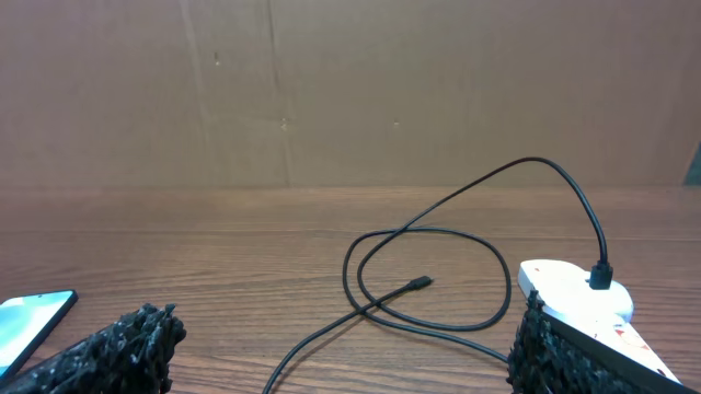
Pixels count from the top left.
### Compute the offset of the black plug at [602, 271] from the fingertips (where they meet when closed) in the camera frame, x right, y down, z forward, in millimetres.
(203, 26, 185)

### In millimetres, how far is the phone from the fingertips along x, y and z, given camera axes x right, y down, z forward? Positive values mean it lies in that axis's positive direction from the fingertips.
(-327, 88, 272)

